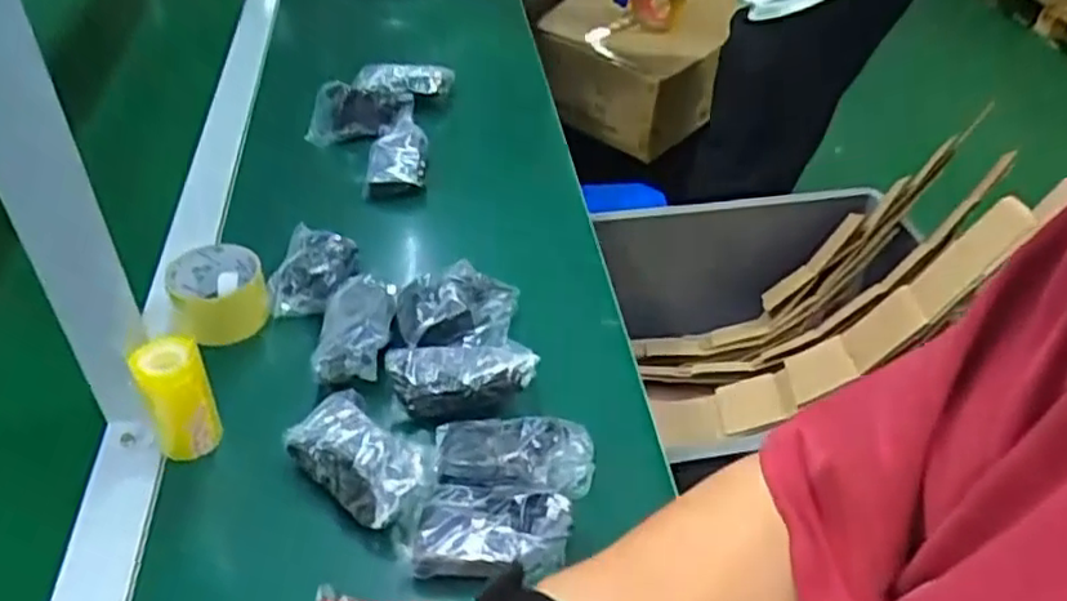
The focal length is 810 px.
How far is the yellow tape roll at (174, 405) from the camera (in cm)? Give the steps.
Endpoints: (155, 337), (203, 456)
Actual span ≈ 9.8 cm
Span in pixels = √((203 − 155)² + (456 − 337)²) = 128 px
Depth = focal length × actual span / span in pixels = 810 × 9.8 / 128 = 62.0 cm
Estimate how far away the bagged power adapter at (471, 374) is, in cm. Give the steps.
Endpoints: (385, 371), (539, 361)
Actual span ≈ 13.3 cm
Span in pixels = √((539 − 385)² + (371 − 361)²) = 154 px
Depth = focal length × actual span / span in pixels = 810 × 13.3 / 154 = 70.0 cm
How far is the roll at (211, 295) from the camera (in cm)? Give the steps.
Endpoints: (167, 295), (269, 295)
Actual span ≈ 9.5 cm
Span in pixels = 269 − 167 = 102 px
Depth = focal length × actual span / span in pixels = 810 × 9.5 / 102 = 75.4 cm
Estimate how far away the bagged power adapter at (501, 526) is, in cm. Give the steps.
Endpoints: (414, 530), (570, 533)
Actual span ≈ 11.3 cm
Span in pixels = √((570 − 414)² + (533 − 530)²) = 156 px
Depth = focal length × actual span / span in pixels = 810 × 11.3 / 156 = 58.7 cm
